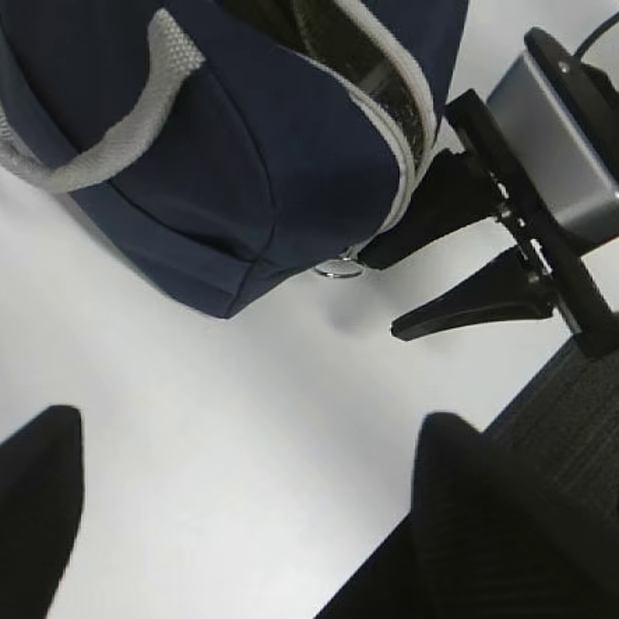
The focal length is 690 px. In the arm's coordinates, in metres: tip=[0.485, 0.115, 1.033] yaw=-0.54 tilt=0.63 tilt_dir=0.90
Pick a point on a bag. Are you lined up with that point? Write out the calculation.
Bag: pixel (239, 140)
Going straight down, the gripper lands at: (207, 490)
Offset right in the picture ~ 0.002 m
Offset up in the picture ~ 0.104 m
Picture right, in the arm's axes = (cos(yaw), sin(yaw)) = (cos(-0.54), sin(-0.54)) = (0.858, -0.514)
Picture up, in the arm's axes = (-sin(yaw), cos(yaw)) = (0.514, 0.858)
Move = offset right * picture right + offset up * picture up = 0.002 * (0.858, -0.514) + 0.104 * (0.514, 0.858) = (0.055, 0.088) m
Goal = tip + move = (0.485, 0.115) + (0.055, 0.088) = (0.540, 0.203) m
Length of the move = sqrt(0.055**2 + 0.088**2) = 0.104 m
Lined up (within 0.02 m)? 0.104 >= 0.02, so no
